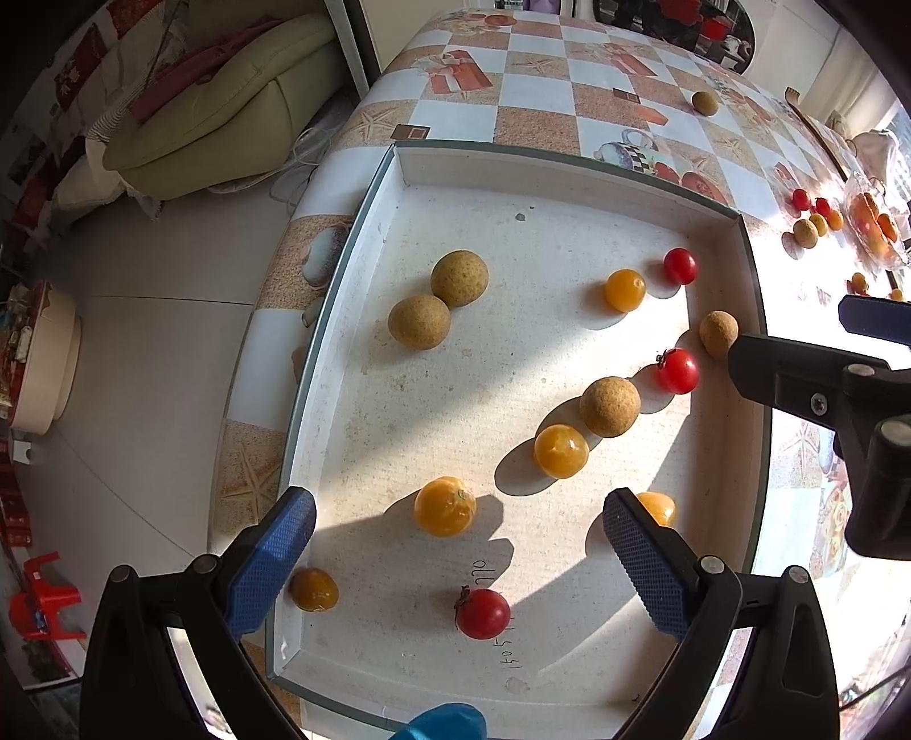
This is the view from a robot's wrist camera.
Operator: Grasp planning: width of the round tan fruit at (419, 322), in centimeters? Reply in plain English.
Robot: Best guess: 2.7cm.
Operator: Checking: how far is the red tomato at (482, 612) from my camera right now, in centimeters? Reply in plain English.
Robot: About 12.0cm.
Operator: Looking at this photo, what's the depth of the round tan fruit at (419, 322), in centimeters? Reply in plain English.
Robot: It's roughly 14.3cm from the lens.
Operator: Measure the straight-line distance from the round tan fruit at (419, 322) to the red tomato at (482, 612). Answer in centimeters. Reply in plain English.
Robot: roughly 12.2cm
